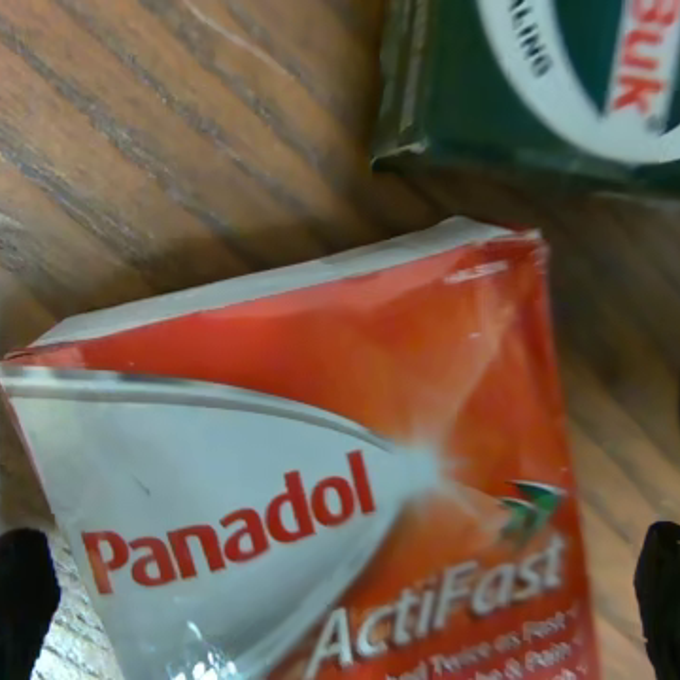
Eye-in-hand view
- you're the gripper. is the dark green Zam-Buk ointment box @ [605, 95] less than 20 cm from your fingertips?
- yep
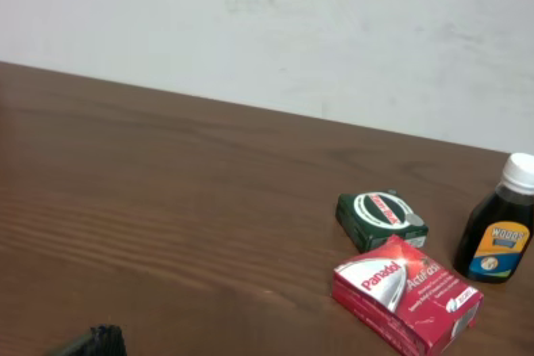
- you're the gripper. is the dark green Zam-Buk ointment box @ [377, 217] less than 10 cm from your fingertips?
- nope
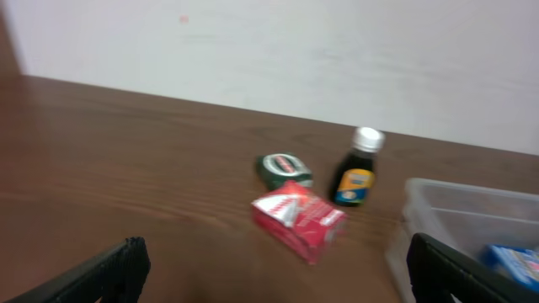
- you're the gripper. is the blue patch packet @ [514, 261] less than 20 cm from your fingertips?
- nope
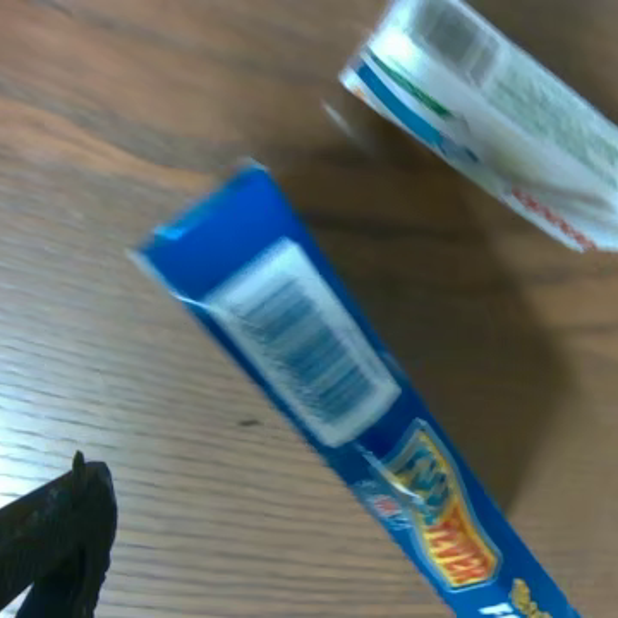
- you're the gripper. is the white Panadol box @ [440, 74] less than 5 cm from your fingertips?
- nope
